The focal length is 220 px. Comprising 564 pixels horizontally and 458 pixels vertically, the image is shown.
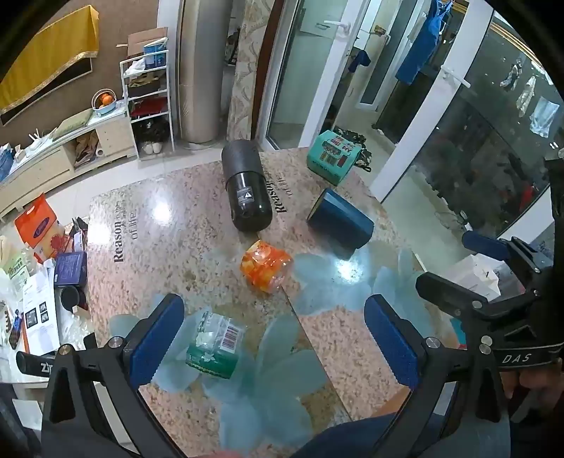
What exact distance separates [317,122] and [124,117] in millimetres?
1348

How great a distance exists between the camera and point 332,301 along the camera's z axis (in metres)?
0.348

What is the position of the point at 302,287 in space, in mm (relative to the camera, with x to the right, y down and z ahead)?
(42, 88, 352)

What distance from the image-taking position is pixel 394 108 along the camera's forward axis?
2107 millimetres

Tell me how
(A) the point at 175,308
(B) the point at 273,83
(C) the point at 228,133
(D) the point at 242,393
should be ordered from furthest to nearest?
1. (C) the point at 228,133
2. (B) the point at 273,83
3. (D) the point at 242,393
4. (A) the point at 175,308

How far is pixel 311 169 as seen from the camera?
504 millimetres

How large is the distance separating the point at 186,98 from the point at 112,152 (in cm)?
73.0

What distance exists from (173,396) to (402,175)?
975 mm

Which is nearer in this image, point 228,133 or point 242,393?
point 242,393

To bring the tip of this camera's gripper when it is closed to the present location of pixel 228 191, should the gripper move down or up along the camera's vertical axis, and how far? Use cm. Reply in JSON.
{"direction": "up", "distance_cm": 11.0}

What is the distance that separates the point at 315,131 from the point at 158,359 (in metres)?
1.270

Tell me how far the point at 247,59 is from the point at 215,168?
1202mm

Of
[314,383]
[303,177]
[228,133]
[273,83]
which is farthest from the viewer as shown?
[228,133]

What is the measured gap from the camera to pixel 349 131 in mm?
2114

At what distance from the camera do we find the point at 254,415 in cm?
22.8

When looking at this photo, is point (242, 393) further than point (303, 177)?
No

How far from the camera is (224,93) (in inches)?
58.33

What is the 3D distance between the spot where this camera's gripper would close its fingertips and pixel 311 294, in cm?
23.4

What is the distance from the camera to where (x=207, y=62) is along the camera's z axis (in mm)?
1055

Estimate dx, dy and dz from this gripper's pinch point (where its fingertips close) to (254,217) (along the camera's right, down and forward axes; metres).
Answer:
(-0.036, -0.062, 0.209)

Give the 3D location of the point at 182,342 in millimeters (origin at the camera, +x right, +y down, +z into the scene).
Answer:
(-139, 158, 265)

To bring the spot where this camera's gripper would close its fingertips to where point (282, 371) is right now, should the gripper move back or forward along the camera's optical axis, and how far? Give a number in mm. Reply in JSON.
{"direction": "forward", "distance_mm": 142}

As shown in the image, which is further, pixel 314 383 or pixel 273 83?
pixel 273 83

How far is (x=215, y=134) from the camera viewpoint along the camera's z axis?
5.405ft

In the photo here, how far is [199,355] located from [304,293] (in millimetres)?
195

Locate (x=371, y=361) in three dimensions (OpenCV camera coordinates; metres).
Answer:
(0.160, 0.217, 0.299)

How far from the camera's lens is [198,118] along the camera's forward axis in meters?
1.405
